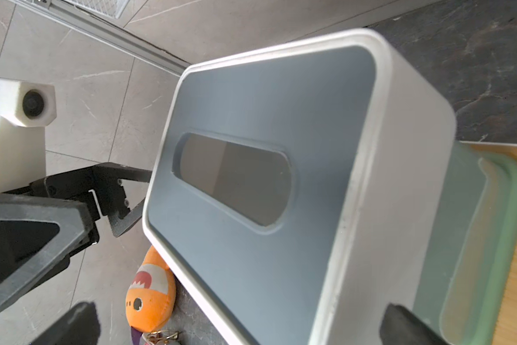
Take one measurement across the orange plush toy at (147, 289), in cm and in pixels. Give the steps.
Real size ~ 9.5 cm
Edge pixels: (132, 282), (173, 302)
Apparent size = sqrt((173 - 132)**2 + (302 - 282)**2) = 46 px
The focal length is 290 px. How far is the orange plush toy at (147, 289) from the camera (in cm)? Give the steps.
Distance = focal length * real size / apparent size = 290 * 9.5 / 46 = 59.9 cm
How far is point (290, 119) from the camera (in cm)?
12.4
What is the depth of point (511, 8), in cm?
28.3
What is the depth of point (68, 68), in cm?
66.7
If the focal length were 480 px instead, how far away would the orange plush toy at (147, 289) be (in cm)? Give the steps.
Distance = focal length * real size / apparent size = 480 * 9.5 / 46 = 99.1 cm
